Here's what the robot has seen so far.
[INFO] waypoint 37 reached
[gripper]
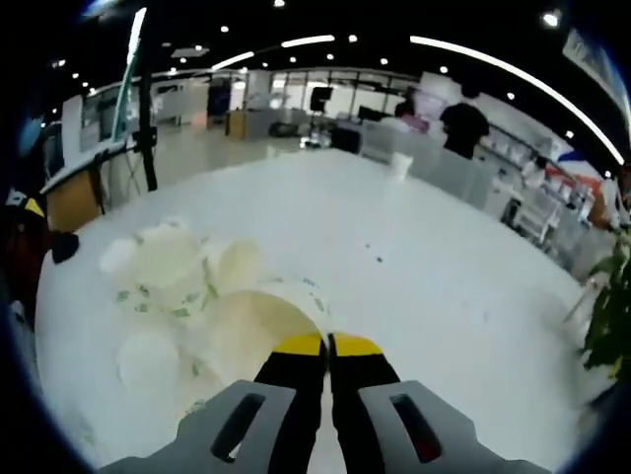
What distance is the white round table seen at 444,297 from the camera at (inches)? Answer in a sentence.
Along the camera's viewing axis, the white round table seen at 444,297 is 11.0 inches out.

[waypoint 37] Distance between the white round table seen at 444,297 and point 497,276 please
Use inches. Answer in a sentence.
The vector from the white round table seen at 444,297 to point 497,276 has a length of 8.4 inches.

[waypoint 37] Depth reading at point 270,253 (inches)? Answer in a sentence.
The distance between the camera and point 270,253 comes out to 11.9 inches.

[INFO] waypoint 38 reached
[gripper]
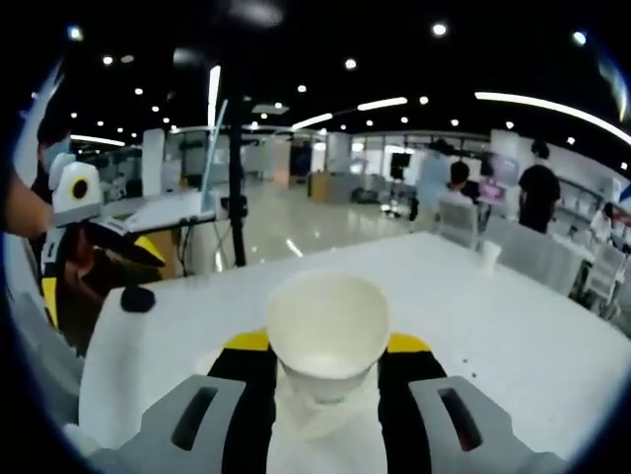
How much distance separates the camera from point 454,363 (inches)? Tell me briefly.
The depth at point 454,363 is 10.4 inches.

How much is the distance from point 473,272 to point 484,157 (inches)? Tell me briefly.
The straight-line distance between point 473,272 and point 484,157 is 111.2 inches.

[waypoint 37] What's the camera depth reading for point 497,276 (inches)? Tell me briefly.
Point 497,276 sits 13.5 inches from the camera.

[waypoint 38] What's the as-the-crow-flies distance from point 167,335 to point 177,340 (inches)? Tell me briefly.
The straight-line distance between point 167,335 and point 177,340 is 1.0 inches.

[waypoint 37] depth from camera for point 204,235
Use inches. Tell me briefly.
The camera is separated from point 204,235 by 12.2 inches.

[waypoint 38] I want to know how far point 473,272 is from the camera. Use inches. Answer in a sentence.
From where the picture was taken, point 473,272 is about 23.3 inches away.

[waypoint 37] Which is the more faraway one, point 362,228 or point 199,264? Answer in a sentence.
Between point 362,228 and point 199,264, the more distant from the lens is point 362,228.

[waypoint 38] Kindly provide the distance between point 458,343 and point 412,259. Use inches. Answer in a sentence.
A string stretched from point 458,343 to point 412,259 would measure 15.7 inches.

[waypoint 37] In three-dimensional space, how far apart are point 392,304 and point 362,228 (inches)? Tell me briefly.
The estimated distance from point 362,228 to point 392,304 is 7.0 inches.

